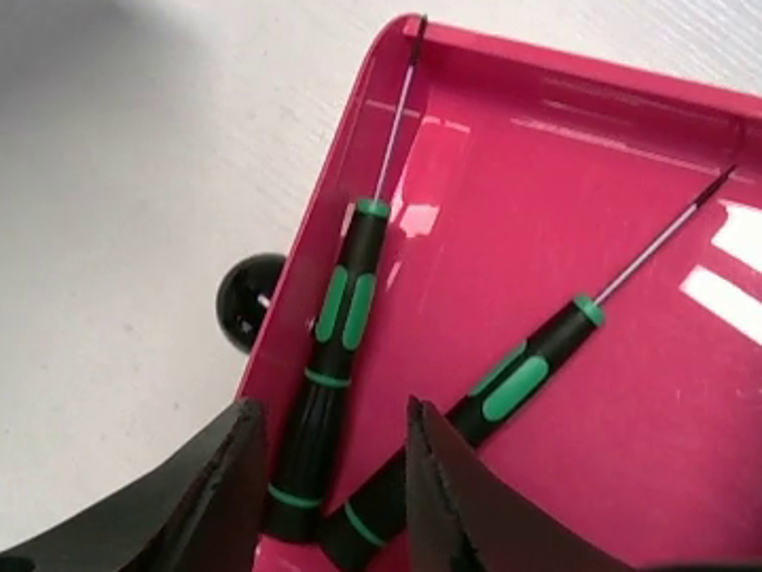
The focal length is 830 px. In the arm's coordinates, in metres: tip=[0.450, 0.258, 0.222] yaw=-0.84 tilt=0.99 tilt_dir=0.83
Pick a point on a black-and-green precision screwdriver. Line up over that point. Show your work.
Black-and-green precision screwdriver: at (310, 445)
Where the gripper would land: (394, 415)
Gap right in the image ≈ -0.022 m
Gap up in the image ≈ -0.008 m
Image right, in the arm's axes = (cos(yaw), sin(yaw)) = (cos(-0.84), sin(-0.84)) = (0.667, -0.745)
Image up, in the arm's axes = (-sin(yaw), cos(yaw)) = (0.745, 0.667)
Move = gap right × image right + gap up × image up = -0.022 × (0.667, -0.745) + (-0.008) × (0.745, 0.667) = (-0.021, 0.011) m
Goal = tip + move = (0.450, 0.258) + (-0.021, 0.011) = (0.429, 0.269) m
Distance to move = √((-0.021)² + 0.011²) = 0.024 m
Lined up to begin with (within 0.02 m)? 0.024 ≥ 0.02, so no
